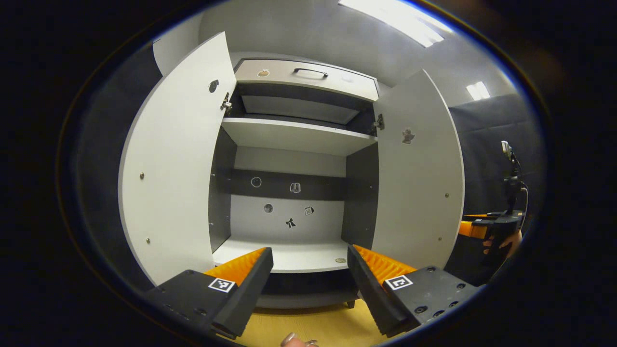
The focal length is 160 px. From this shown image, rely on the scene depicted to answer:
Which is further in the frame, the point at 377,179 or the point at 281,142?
the point at 281,142

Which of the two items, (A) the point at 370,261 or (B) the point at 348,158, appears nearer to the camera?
(A) the point at 370,261

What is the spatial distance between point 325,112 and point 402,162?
1.312 ft

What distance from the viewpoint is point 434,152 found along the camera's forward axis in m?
0.23

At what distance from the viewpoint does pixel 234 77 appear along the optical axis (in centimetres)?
33.6

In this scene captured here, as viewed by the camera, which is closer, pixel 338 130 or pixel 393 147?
pixel 393 147

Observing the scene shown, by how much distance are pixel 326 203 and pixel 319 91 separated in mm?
503

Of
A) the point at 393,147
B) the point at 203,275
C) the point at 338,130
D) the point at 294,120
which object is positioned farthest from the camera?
the point at 294,120

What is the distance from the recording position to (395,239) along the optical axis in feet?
1.02

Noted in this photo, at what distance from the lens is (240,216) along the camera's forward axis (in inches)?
22.35

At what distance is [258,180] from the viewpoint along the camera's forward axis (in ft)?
1.96

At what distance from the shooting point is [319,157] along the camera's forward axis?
0.67 meters

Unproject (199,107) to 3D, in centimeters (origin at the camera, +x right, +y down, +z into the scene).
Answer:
(-21.1, -15.3, 22.0)

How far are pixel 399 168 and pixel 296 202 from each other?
0.43 meters

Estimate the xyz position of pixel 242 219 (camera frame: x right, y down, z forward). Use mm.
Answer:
(-264, 203, 569)

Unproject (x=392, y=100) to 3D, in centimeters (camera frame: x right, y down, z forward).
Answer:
(24.5, -24.5, 34.4)

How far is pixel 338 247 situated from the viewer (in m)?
0.54

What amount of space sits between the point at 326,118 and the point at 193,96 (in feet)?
1.86

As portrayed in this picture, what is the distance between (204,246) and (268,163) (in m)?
0.43

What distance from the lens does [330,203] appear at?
66.0 cm

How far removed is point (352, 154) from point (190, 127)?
0.59 metres

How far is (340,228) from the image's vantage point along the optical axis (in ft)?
2.18

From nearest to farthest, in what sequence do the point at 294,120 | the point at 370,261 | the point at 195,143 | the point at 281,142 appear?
the point at 370,261 → the point at 195,143 → the point at 281,142 → the point at 294,120
